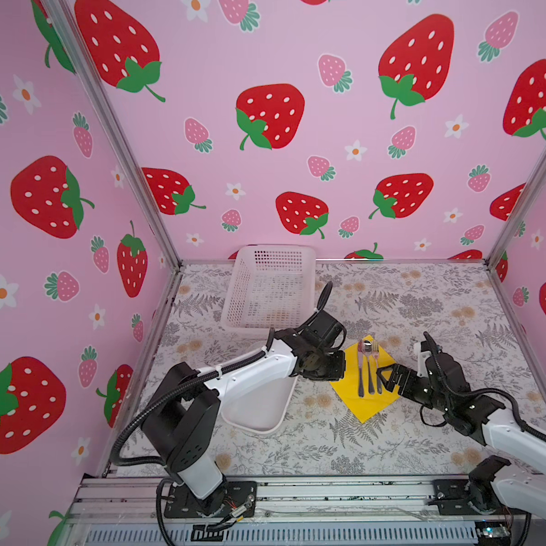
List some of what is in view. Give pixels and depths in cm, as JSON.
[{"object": "aluminium base rail frame", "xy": [367, 510], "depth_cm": 74.3}, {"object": "white perforated plastic basket", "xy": [269, 285], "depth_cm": 117.0}]
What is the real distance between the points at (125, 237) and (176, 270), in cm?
30.6
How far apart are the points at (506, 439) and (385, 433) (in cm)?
34.5
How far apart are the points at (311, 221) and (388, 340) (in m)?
0.48
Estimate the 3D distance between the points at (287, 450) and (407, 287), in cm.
66.6
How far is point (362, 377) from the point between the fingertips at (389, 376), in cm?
10.7
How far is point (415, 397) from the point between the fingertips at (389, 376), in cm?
11.5
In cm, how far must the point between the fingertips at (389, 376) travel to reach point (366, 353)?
13.3
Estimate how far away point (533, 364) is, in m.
1.03
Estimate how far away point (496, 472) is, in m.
0.66
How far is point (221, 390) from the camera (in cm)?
47.6
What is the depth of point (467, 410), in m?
0.63
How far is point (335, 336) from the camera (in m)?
0.71
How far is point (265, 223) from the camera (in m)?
1.16
